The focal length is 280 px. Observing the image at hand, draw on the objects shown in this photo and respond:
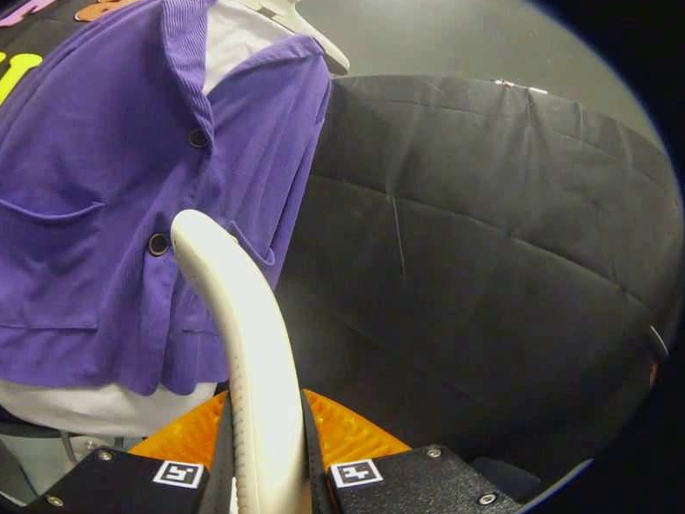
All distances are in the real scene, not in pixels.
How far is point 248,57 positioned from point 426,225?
56.4 cm

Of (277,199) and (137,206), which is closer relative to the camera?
(137,206)

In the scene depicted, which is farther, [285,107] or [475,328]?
[475,328]

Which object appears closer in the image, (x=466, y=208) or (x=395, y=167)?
(x=466, y=208)

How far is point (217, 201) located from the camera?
208 millimetres

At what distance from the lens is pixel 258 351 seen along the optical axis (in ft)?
0.352

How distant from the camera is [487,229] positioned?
58.0cm

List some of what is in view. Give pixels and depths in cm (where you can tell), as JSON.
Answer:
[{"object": "black cloth wall", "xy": [486, 225], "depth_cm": 58.3}, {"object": "steamer", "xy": [243, 355], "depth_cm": 10.5}, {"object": "white garment", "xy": [95, 406], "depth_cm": 12.4}, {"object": "patch pocket", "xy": [38, 264]}, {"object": "pale hanger", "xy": [295, 16]}, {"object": "purple jacket", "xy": [86, 242]}]

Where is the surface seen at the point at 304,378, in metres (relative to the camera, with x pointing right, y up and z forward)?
(-0.091, -0.390, 0.731)

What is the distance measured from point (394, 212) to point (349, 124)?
1.365 ft

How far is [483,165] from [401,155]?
235 mm

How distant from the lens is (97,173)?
12.4 centimetres

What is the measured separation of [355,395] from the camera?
64.6cm

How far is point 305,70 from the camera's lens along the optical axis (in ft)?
0.784

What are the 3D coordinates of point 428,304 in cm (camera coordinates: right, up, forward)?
(20.0, -11.8, 62.1)

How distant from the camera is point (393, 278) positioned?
2.236ft

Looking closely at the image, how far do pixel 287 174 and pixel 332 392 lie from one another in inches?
25.39

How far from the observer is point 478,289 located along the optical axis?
0.568 m
